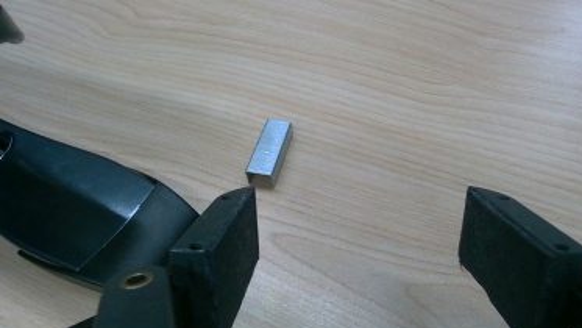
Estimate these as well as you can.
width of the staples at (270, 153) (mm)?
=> I'd say 15mm.
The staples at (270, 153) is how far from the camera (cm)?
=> Close to 16.0cm.
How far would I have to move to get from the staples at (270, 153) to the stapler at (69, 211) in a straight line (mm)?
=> roughly 85mm
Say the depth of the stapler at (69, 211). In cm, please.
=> About 13.6cm.
